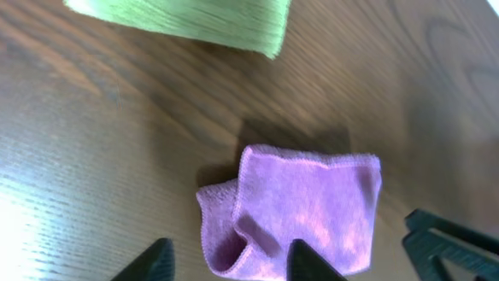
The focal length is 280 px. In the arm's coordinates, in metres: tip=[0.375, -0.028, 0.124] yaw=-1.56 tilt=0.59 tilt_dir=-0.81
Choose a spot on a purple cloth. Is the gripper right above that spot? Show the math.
Purple cloth: at (302, 195)
Spot straight below the gripper: (150, 186)
Error right in the image ≈ 0.118 m
Error up in the image ≈ -0.009 m
Image right, in the arm's axes = (cos(yaw), sin(yaw)) = (cos(-1.56), sin(-1.56)) = (0.011, -1.000)
Image up, in the arm's axes = (-sin(yaw), cos(yaw)) = (1.000, 0.011)
Move = error right × image right + error up × image up = 0.118 × (0.011, -1.000) + (-0.009) × (1.000, 0.011) = (-0.008, -0.118) m
Goal = tip + move = (0.375, -0.028) + (-0.008, -0.118) = (0.367, -0.146) m
Length of the move = √((-0.008)² + (-0.118)²) = 0.118 m
Lined up (within 0.02 m)? 0.118 ≥ 0.02, so no
